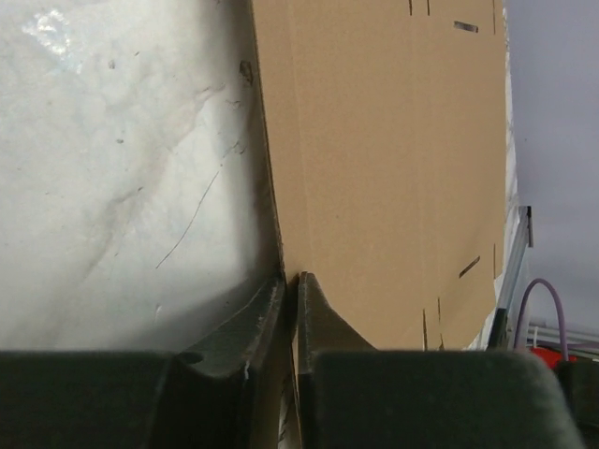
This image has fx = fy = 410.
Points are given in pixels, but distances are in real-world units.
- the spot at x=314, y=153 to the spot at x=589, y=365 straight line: 44 cm
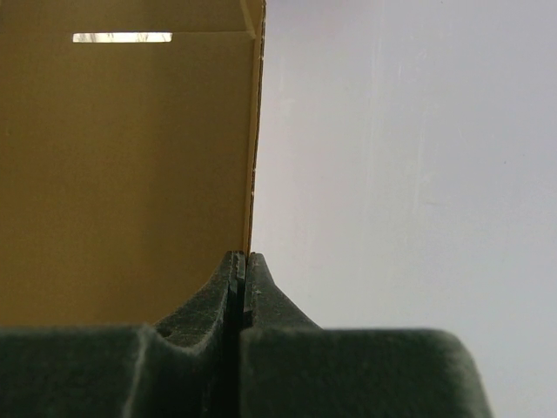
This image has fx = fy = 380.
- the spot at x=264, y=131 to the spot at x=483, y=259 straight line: 35 cm
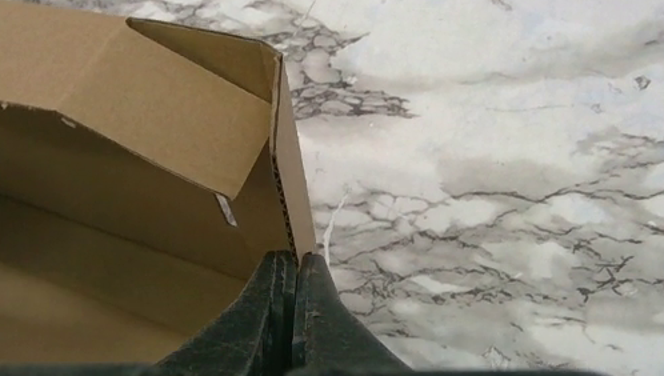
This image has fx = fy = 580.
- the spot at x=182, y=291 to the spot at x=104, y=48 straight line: 12 cm
